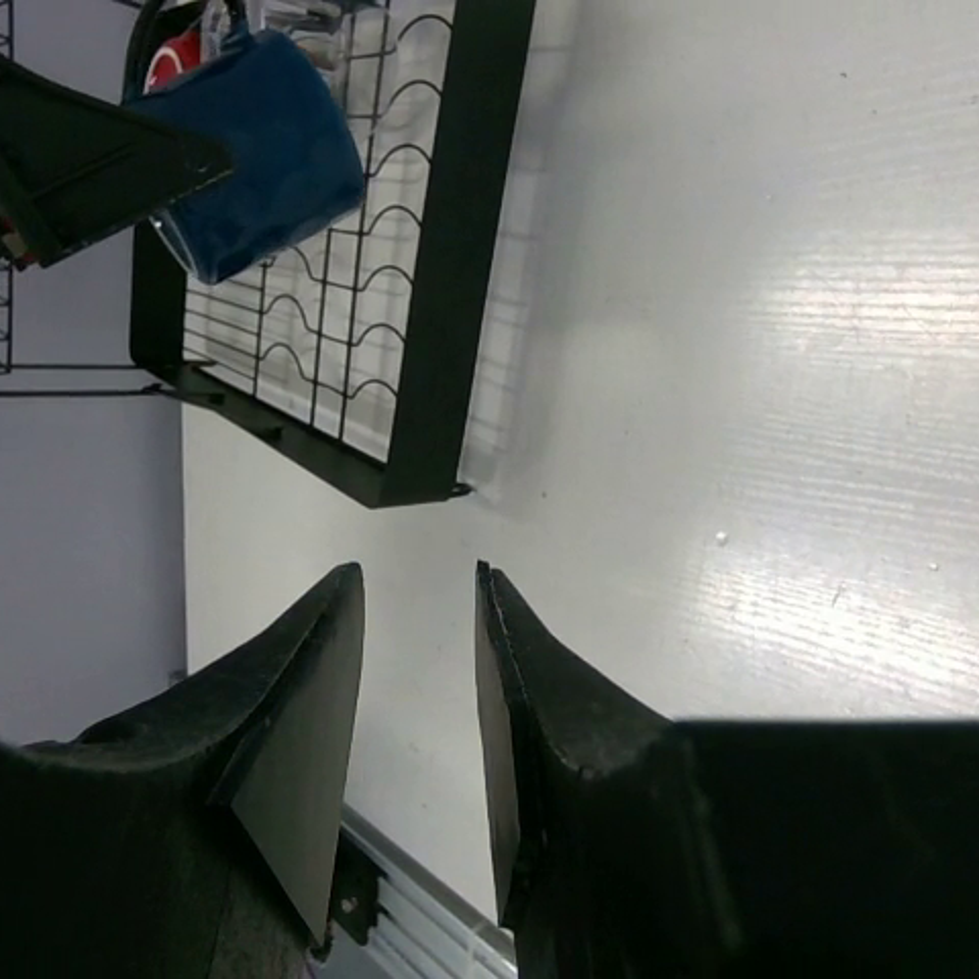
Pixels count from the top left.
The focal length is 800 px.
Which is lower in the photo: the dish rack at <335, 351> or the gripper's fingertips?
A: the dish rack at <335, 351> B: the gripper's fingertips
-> B
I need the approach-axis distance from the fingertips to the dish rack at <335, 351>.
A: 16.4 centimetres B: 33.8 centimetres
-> B
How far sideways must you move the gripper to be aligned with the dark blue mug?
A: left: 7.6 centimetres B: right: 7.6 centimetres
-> A
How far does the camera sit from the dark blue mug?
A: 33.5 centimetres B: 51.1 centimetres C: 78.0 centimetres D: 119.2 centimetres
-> A
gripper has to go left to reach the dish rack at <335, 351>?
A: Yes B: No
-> A
